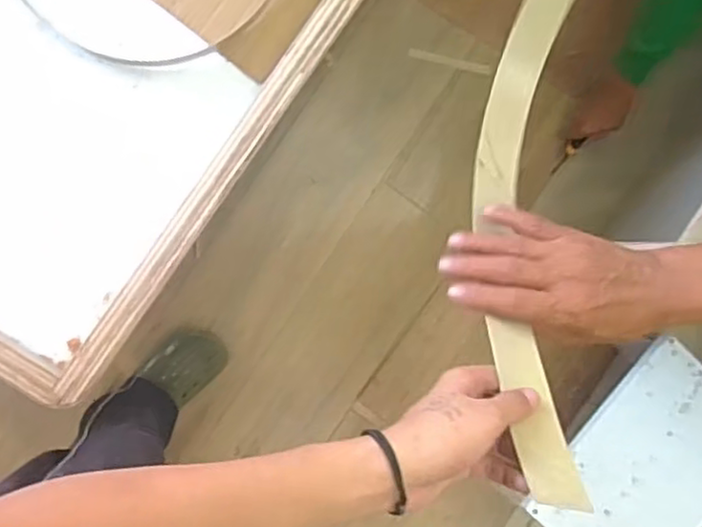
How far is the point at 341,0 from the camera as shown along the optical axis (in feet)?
2.829

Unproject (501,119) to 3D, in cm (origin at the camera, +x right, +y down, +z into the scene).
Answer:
(12.4, -12.1, 60.3)

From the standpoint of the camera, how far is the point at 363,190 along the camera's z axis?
1.298 metres

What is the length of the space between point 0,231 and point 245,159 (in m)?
0.319

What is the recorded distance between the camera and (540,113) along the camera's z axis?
1.495 m

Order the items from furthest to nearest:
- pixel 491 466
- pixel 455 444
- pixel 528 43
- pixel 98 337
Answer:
pixel 98 337 > pixel 528 43 > pixel 491 466 > pixel 455 444

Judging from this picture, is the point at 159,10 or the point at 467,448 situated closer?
the point at 467,448

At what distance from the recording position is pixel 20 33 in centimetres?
79.8

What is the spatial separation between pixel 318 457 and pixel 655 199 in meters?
1.195

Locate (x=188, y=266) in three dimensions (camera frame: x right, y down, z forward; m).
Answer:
(-0.303, 0.005, 1.256)

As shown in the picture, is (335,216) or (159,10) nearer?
(159,10)

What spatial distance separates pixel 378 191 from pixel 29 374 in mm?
736

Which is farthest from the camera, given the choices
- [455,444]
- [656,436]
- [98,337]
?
[656,436]

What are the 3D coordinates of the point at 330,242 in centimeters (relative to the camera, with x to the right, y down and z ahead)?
(-4.2, -3.9, 129.4)

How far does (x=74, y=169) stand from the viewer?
830 millimetres

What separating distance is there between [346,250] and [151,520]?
98.0cm

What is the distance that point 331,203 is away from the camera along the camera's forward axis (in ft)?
4.230

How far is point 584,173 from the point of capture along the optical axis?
141.2 cm

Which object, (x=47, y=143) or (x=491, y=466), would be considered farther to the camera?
(x=47, y=143)

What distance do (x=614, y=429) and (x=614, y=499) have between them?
0.398ft

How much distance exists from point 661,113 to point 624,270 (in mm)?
999

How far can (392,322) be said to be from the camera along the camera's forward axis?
1.317 meters

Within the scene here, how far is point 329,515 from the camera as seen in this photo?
0.378m
